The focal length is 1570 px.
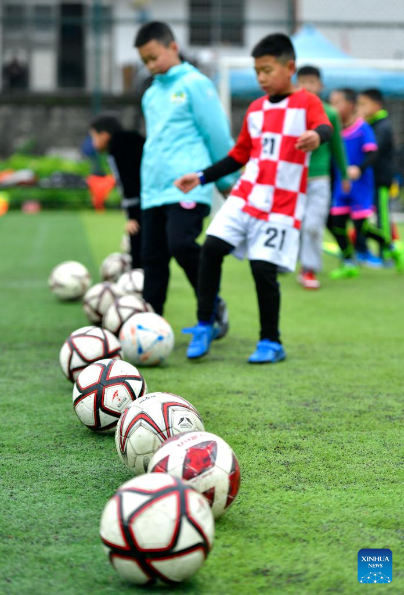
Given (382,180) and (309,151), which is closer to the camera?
(309,151)

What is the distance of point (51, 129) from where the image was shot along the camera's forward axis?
48.2 meters

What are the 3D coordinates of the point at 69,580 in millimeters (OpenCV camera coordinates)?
(-367, 781, 4340)

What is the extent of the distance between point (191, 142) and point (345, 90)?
760 cm

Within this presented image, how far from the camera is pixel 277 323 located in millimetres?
9875

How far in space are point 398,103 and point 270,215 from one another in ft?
109

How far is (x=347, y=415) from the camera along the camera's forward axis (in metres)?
7.52

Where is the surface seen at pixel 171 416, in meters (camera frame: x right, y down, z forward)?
(-0.12, 0.46, 6.04)

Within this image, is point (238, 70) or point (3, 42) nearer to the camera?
point (238, 70)

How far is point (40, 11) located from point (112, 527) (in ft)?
165

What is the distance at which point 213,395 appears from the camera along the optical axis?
822 centimetres

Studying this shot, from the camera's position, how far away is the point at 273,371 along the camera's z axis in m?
9.39

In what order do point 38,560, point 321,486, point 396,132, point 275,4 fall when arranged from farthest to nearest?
point 275,4 → point 396,132 → point 321,486 → point 38,560

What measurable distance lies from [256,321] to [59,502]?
25.1ft

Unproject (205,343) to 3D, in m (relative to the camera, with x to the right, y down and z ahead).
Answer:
(0.02, 0.29, 10.00)

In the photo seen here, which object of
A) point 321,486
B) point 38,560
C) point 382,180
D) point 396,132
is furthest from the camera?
point 396,132

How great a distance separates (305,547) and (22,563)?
0.85 m

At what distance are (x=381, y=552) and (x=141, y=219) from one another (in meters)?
8.99

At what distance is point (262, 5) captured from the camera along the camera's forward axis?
5112 cm

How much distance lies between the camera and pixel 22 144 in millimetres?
48000

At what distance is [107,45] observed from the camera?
161 feet

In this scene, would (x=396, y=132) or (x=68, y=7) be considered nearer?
(x=396, y=132)

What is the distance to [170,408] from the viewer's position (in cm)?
614
